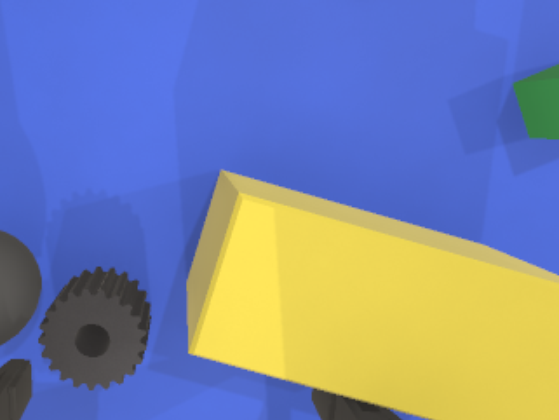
Query: Depth to the gear at column 91, row 342, please.
Result: 0.144m.
Query: Compute the depth of point column 176, row 101 in camera coordinates.
Result: 0.146m.
Query: closer to camera: point column 549, row 115 or the block at column 390, row 312?
Result: The block at column 390, row 312.
Query: Say which is more distant from the camera: point column 514, row 129 or point column 11, row 227.
Result: Point column 514, row 129.
Query: Checking: how far is point column 478, row 94 from my camera right now?
Result: 0.174m.
